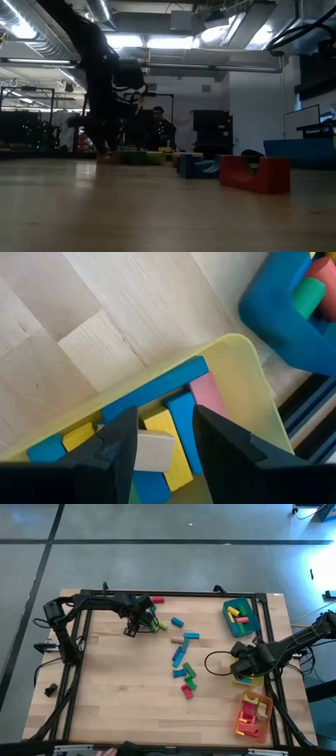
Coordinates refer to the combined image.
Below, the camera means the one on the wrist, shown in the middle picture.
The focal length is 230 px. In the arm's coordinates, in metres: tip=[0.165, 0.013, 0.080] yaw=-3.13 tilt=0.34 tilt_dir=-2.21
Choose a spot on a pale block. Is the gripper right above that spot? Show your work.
Pale block: at (154, 451)
Where the gripper would land: (142, 393)
Gap right in the picture ~ 0.010 m
Gap up in the picture ~ -0.047 m
Picture right, in the arm's axes = (cos(yaw), sin(yaw)) = (cos(-3.13), sin(-3.13)) = (-1.000, -0.012)
Picture up, in the arm's axes = (-sin(yaw), cos(yaw)) = (0.012, -1.000)
Move = gap right * picture right + gap up * picture up = 0.010 * (-1.000, -0.012) + (-0.047) * (0.012, -1.000) = (-0.011, 0.047) m
New position = tip + move = (0.165, 0.013) + (-0.011, 0.047) = (0.154, 0.060) m
Distance to move = sqrt((-0.011)**2 + 0.047**2) = 0.048 m
Lined up (within 0.02 m)? 0.048 >= 0.02, so no
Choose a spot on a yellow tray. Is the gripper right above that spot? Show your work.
Yellow tray: at (230, 346)
Where the gripper would land: (142, 393)
Gap right in the picture ~ 0.059 m
Gap up in the picture ~ 0.035 m
Picture right, in the arm's axes = (cos(yaw), sin(yaw)) = (cos(-3.13), sin(-3.13)) = (-1.000, -0.012)
Picture up, in the arm's axes = (-sin(yaw), cos(yaw)) = (0.012, -1.000)
Move = gap right * picture right + gap up * picture up = 0.059 * (-1.000, -0.012) + 0.035 * (0.012, -1.000) = (-0.059, -0.036) m
New position = tip + move = (0.165, 0.013) + (-0.059, -0.036) = (0.106, -0.023) m
Distance to move = sqrt((-0.059)**2 + (-0.036)**2) = 0.069 m
Lined up (within 0.02 m)? 0.069 >= 0.02, so no
